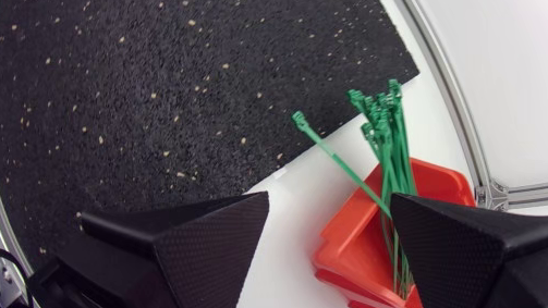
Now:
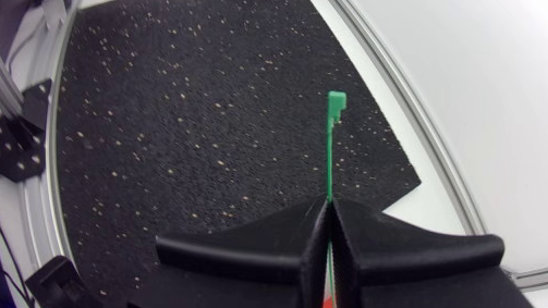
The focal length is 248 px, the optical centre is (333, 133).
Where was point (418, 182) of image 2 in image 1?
[417, 71]
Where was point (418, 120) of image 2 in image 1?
[411, 10]
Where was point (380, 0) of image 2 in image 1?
out of view
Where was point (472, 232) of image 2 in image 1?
[464, 137]
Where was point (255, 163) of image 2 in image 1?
[237, 24]
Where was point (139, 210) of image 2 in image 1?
[77, 102]
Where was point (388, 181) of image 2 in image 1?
[389, 63]
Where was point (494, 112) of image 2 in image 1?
[493, 12]
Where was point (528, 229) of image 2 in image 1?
[522, 139]
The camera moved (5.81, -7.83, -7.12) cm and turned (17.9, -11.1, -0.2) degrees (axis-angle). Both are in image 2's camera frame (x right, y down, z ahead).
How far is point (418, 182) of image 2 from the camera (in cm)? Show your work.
Match in image 1: (417, 71)
Lens distortion: too large to triangulate
Estimated depth ≈ 45.8 cm
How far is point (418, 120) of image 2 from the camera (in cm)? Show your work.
Match in image 1: (411, 10)
Lens distortion: too large to triangulate
Estimated depth ≈ 53.5 cm
